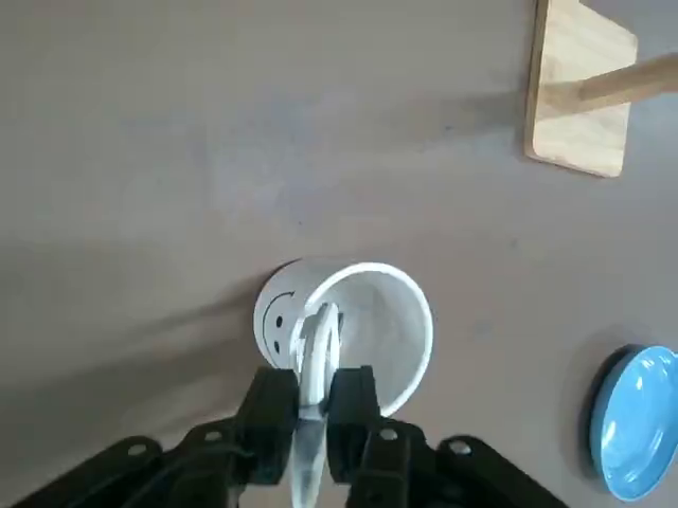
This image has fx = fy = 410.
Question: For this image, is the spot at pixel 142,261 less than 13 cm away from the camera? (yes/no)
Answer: no

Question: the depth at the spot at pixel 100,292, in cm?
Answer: 24 cm

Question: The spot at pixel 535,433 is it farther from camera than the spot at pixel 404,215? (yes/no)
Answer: yes

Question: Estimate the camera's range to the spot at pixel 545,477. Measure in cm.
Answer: 47 cm

